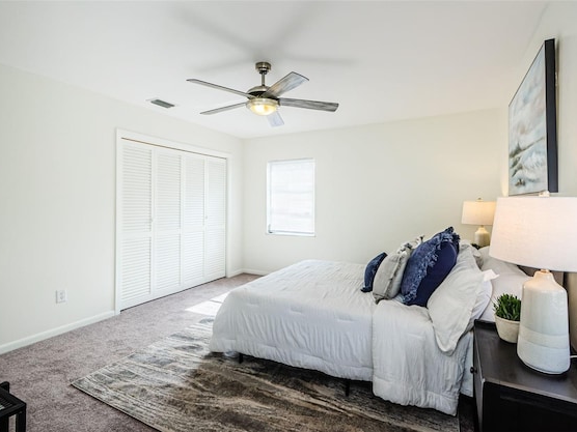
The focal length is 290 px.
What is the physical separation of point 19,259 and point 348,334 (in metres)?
3.07

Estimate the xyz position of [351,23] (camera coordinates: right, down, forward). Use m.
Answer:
(0.44, -1.33, 1.99)

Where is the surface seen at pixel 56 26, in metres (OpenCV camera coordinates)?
(-1.64, -1.35, 2.14)

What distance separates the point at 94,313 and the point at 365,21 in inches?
155

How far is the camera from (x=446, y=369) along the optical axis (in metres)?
1.70

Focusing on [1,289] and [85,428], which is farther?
[1,289]

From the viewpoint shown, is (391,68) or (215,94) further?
(215,94)

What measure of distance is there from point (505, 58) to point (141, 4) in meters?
2.80

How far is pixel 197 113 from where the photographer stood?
13.3 ft

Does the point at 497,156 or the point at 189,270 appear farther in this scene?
the point at 189,270

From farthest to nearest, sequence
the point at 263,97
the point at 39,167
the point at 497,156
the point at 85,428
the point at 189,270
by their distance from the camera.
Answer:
the point at 189,270
the point at 497,156
the point at 39,167
the point at 263,97
the point at 85,428

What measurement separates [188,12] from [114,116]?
2.15 meters

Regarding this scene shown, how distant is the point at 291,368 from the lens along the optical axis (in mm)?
2359

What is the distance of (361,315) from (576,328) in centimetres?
108

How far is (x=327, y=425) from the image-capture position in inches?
68.9

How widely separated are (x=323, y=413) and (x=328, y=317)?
584 mm

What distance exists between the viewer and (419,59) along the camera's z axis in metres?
2.44

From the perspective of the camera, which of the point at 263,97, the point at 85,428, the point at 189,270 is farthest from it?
the point at 189,270

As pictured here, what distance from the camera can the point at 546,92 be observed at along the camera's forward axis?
1554 millimetres

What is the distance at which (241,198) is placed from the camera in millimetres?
5620

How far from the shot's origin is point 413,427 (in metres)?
1.71

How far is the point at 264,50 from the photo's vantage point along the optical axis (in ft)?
7.78

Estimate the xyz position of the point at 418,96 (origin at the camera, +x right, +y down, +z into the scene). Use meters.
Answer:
(1.51, -1.38, 3.29)
